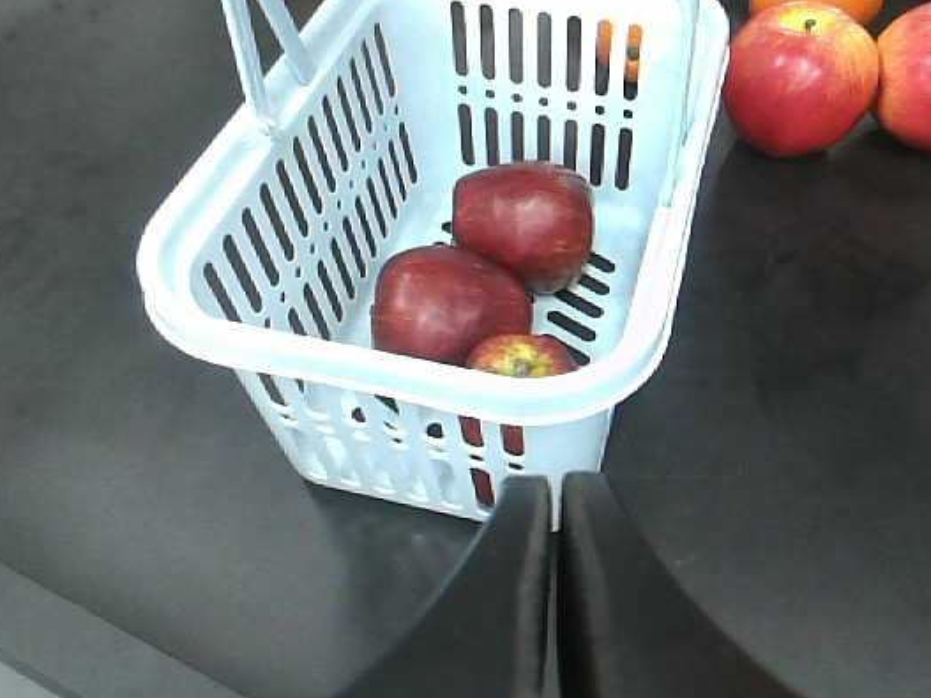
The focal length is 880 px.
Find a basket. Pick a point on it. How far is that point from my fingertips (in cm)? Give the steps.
Where the fingertips would meet: at (556, 546), depth ≈ 12.0 cm
Basket: at (430, 73), depth ≈ 49.3 cm
Forward = object depth − fingertip depth = 49.3 − 12.0 = 37.3 cm
Right of the fingertips ≈ -7.0 cm
Down from the fingertips ≈ -17.1 cm
Straight-line distance = √(forward² + right² + down²) = √(37.3² + (-7.0)² + (-17.1)²) = 41.6 cm
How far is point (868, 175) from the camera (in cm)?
57.2
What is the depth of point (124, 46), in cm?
67.6
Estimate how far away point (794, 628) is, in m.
0.382
